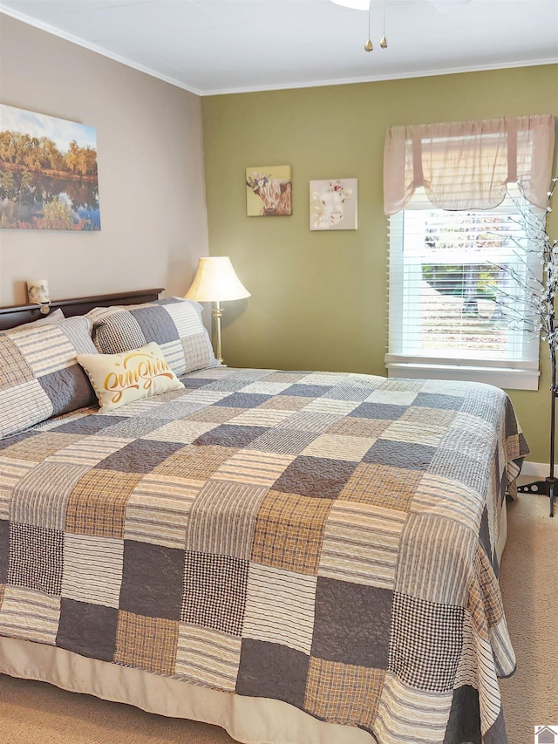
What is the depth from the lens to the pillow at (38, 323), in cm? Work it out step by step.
Edge pixels: (14, 329), (63, 312)
Real size parallel to the image plane: about 23.8 cm
Size in pixels = sqrt((63 - 14)^2 + (329 - 312)^2) = 52 px
Focal length: about 660 px
Depth = focal length * real size / size in pixels = 660 * 23.8 / 52 = 302.1 cm
